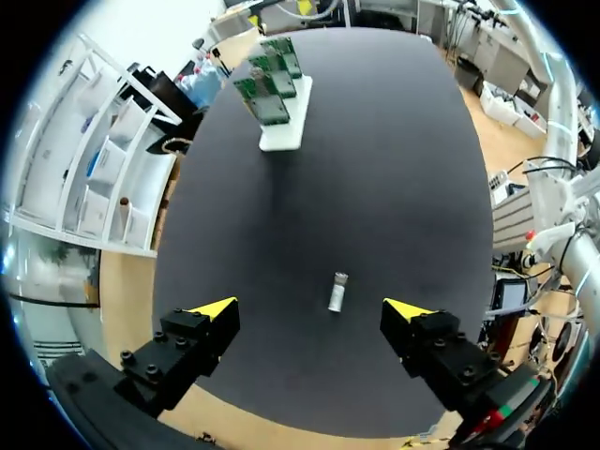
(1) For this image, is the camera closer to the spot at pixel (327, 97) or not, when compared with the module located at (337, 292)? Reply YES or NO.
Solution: NO
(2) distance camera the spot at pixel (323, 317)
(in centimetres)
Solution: 26.8
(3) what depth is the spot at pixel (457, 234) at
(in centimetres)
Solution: 25.0
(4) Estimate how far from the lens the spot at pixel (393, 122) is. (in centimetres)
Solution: 31.5
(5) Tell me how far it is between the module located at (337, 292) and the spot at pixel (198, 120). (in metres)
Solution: 0.738
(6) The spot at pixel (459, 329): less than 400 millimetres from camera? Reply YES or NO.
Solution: YES
